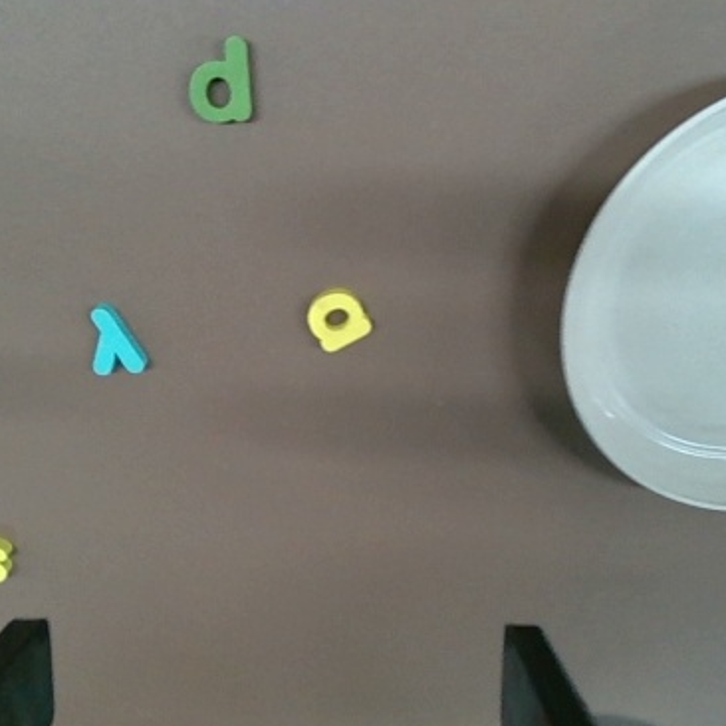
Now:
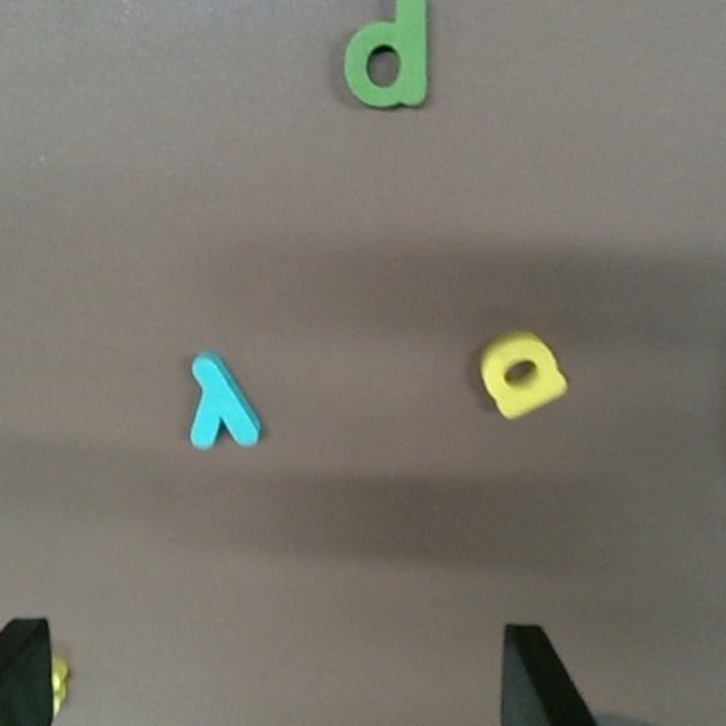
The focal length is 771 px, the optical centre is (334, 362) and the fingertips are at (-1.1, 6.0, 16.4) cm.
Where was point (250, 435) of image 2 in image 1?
[139, 366]
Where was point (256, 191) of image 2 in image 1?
[132, 183]
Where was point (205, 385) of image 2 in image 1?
[102, 328]
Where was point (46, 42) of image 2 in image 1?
out of view
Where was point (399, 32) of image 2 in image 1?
[229, 68]
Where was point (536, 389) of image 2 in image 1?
[348, 331]
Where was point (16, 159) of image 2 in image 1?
out of view
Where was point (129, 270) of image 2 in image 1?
[41, 242]
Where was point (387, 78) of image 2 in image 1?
[222, 101]
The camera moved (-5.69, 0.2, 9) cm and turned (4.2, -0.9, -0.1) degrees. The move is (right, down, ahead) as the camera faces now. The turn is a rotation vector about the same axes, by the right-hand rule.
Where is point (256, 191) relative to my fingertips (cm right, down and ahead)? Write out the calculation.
Match in image 1: (132, 183)
Lens distortion: small
Without the rotation = (132, 183) rotated by (-4.2, 0.9, 0.1) degrees = (148, 242)
Disparity in x = 148 - 256 = -108 px
Pixels from centre = 148 - 334 = -186 px
Depth = (focal length × move right - pixels from centre × move ahead) / disparity = (771 × (-5.69) - (-186) × 9) / (-108) = (-4386.99 - (-1674)) / (-108) = -2712.99 / (-108) = 25.1 cm
Right of the camera = (x - centre x) × depth / focal length = (256 - 334) × 25.1 / 771 = -2.5 cm
Down from the camera = (y - centre y) × depth / focal length = (191 - 362) × 25.1 / 771 = -5.6 cm
From the fingertips = (right, down, depth) - fingertips = (-2.5, -5.6, 25.1) - (-1.1, 6.0, 16.4) = (-1.4, -11.6, 8.7) cm
Between the fingers? no
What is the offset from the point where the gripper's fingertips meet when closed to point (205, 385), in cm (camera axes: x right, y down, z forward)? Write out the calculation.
Match in image 1: (102, 328)
Lens distortion: small
Without the rotation = (102, 328) rotated by (-4.2, 0.9, 0.1) degrees = (115, 384)
Disparity in x = 115 - 205 = -90 px
Pixels from centre = 115 - 334 = -219 px
Depth = (focal length × move right - pixels from centre × move ahead) / disparity = (771 × (-5.69) - (-219) × 9) / (-90) = (-4386.99 - (-1971)) / (-90) = -2415.99 / (-90) = 26.8 cm
Right of the camera = (x - centre x) × depth / focal length = (205 - 334) × 26.8 / 771 = -4.5 cm
Down from the camera = (y - centre y) × depth / focal length = (385 - 362) × 26.8 / 771 = 0.8 cm
From the fingertips = (right, down, depth) - fingertips = (-4.5, 0.8, 26.8) - (-1.1, 6.0, 16.4) = (-3.4, -5.2, 10.4) cm
Between the fingers? no
